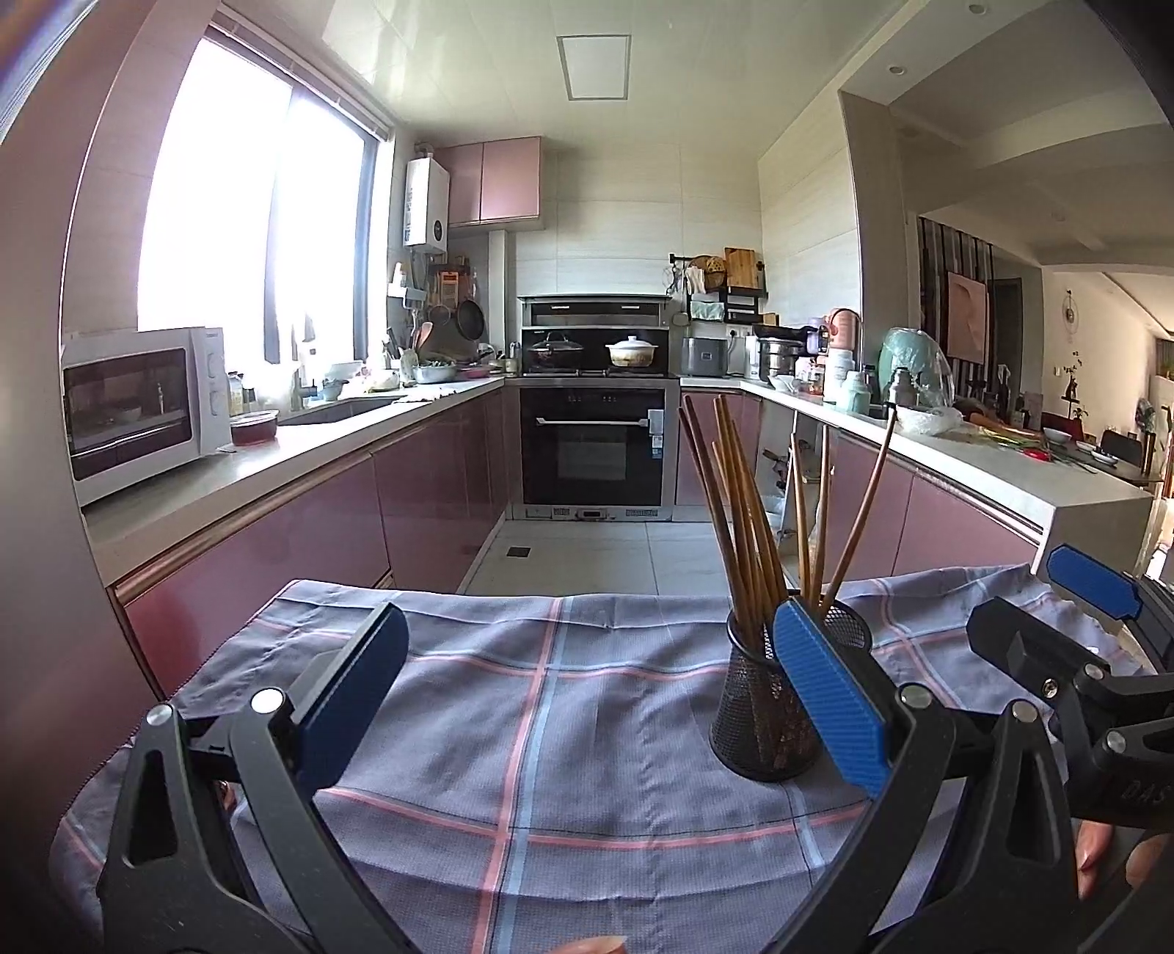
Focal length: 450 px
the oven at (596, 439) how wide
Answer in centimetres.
roughly 82.2cm
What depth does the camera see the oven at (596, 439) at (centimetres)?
The depth is 237.5cm.
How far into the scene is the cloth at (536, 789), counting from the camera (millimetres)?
218mm or so.
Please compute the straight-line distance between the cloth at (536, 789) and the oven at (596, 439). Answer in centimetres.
Roughly 219.0cm.
